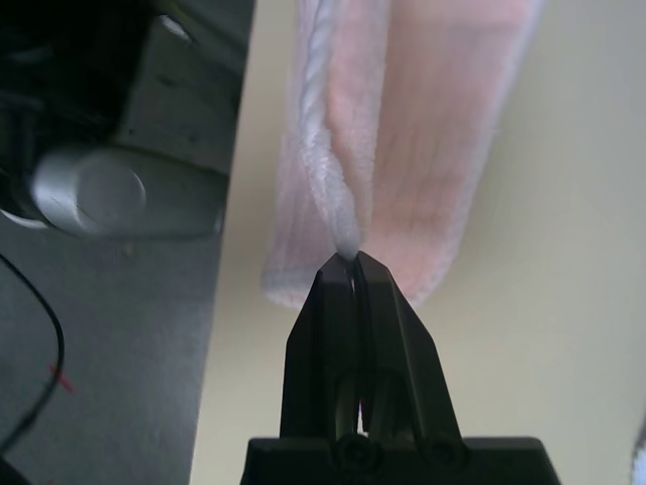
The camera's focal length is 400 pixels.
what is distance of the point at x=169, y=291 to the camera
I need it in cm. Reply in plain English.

The point at x=169, y=291 is at a depth of 99.8 cm.

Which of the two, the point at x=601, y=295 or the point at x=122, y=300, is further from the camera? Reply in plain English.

Seen from the camera, of the point at x=601, y=295 and the point at x=122, y=300 the further one is the point at x=122, y=300.

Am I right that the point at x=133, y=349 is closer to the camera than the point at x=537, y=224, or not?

No.

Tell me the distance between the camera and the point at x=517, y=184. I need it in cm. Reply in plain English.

The range from the camera to the point at x=517, y=184 is 22.0 cm.

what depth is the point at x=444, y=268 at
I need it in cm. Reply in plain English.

The point at x=444, y=268 has a depth from the camera of 22.4 cm.

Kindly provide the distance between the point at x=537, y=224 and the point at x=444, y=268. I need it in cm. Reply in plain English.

The Euclidean distance from the point at x=537, y=224 to the point at x=444, y=268 measures 5.7 cm.

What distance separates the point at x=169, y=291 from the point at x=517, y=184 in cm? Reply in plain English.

In the real scene, the point at x=169, y=291 and the point at x=517, y=184 are separated by 93.1 cm, point to point.

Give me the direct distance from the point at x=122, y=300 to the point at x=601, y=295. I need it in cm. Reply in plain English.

The distance of the point at x=122, y=300 from the point at x=601, y=295 is about 102.2 cm.

